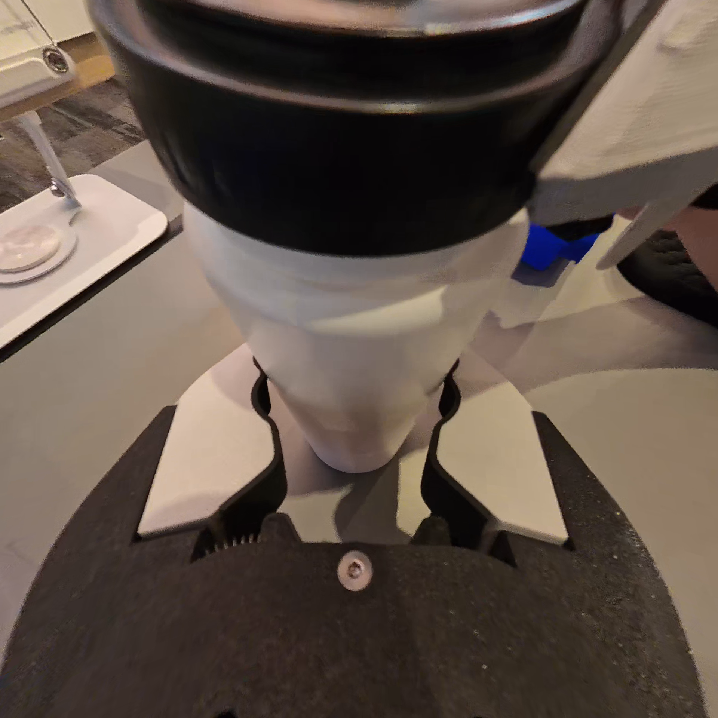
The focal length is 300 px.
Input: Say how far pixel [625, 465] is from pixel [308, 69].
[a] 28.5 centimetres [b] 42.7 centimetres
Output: [a]
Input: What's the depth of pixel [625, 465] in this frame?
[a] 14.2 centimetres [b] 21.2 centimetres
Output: [b]
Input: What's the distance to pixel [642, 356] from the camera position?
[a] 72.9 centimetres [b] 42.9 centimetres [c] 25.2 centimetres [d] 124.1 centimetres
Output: [c]
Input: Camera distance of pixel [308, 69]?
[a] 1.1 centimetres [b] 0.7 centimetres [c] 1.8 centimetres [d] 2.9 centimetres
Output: [d]
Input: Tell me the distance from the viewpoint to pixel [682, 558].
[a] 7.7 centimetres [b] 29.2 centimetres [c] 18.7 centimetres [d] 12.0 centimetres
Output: [c]
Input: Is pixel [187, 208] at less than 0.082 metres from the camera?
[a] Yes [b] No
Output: [a]
